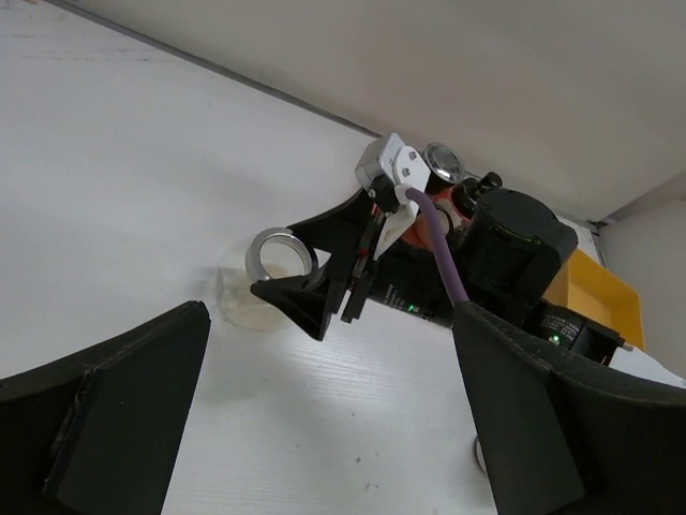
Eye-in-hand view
Input: Depth of the spot at (556, 46) from the viewer?
Options: 0.575 metres | 0.918 metres
Output: 0.575 metres
Input: How much is the distance from the spot at (556, 46) to the spot at (193, 29)?
Options: 0.498 metres | 0.817 metres | 0.303 metres
Output: 0.498 metres
Input: How far off is the spot at (193, 29) from whoever took this picture?
Options: 2.337 metres | 0.272 metres | 0.557 metres | 1.141 metres
Output: 0.557 metres
Input: What's the camera depth reading for the spot at (166, 277)?
Options: 0.261 metres | 0.433 metres | 0.717 metres | 1.189 metres
Output: 0.433 metres
Input: Give me the depth of the spot at (273, 277).
Options: 0.783 metres | 0.404 metres | 0.108 metres | 0.209 metres
Output: 0.404 metres
Input: Which is the closer of the two, the spot at (191, 190) or the spot at (582, 359)?
Options: the spot at (191, 190) | the spot at (582, 359)
Output: the spot at (582, 359)
Input: How far from the camera would you say the spot at (319, 226) is?
Options: 0.232 metres | 0.393 metres | 0.081 metres | 0.137 metres
Output: 0.393 metres
Input: Give me the direct distance from the spot at (191, 190) to the spot at (319, 226).
Options: 0.043 metres | 0.091 metres | 0.020 metres | 0.192 metres
Output: 0.192 metres
